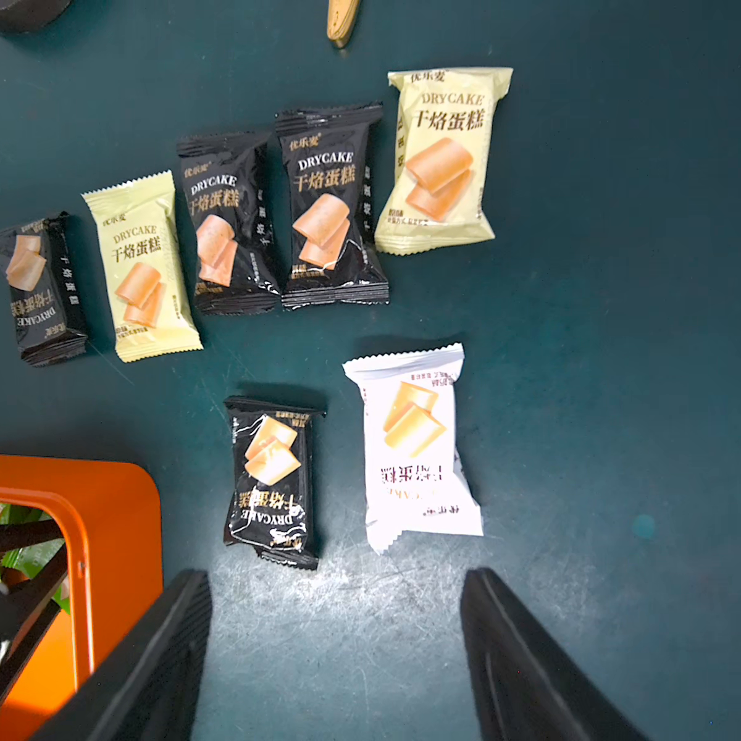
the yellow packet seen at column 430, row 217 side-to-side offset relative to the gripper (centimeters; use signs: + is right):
5.1
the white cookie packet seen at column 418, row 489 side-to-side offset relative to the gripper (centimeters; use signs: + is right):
4.8
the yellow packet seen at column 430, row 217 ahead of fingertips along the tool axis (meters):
0.136
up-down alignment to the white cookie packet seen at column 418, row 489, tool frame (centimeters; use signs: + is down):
4.9
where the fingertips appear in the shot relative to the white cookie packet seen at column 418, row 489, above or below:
below
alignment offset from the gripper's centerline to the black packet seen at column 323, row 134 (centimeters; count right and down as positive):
[0.2, -9.2]
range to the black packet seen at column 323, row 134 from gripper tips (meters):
0.188
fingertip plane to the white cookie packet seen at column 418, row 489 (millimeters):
90
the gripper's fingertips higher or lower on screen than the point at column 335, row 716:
higher
